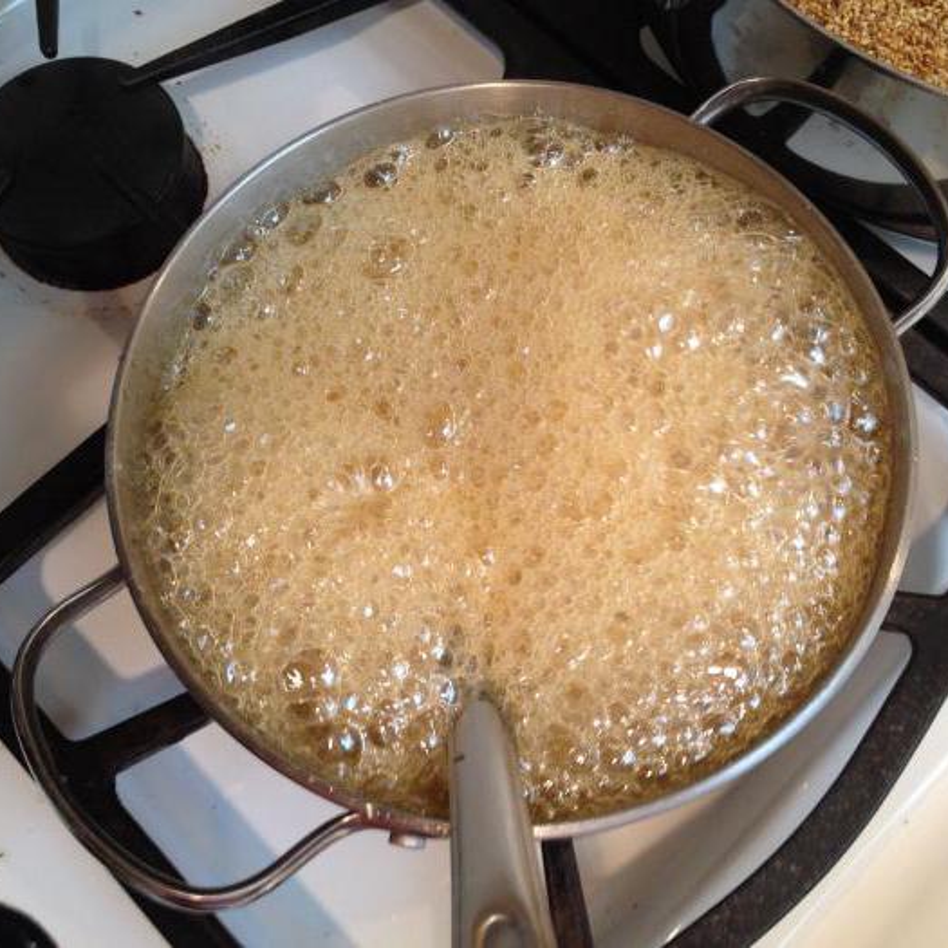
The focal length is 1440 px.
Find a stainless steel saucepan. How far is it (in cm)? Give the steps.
Position in the image: (331, 159)
Edges: (27, 759), (865, 116)
Size in pixels = √((865 − 27)² + (759 − 116)²) = 1056 px
Real size ≈ 33.7 cm
Depth = focal length × real size / size in pixels = 1440 × 33.7 / 1056 = 46.0 cm
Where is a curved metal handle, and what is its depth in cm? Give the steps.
Position in the image: (92, 831)
Edges: (17, 654), (248, 903)
Size in pixels = √((248 − 17)² + (903 − 654)²) = 340 px
Real size ≈ 9.6 cm
Depth = focal length × real size / size in pixels = 1440 × 9.6 / 340 = 40.7 cm
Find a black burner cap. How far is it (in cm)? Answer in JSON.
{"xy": [83, 172], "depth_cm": 49.9}
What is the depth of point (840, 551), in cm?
44.8
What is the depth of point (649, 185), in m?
0.487
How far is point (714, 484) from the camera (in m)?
0.451
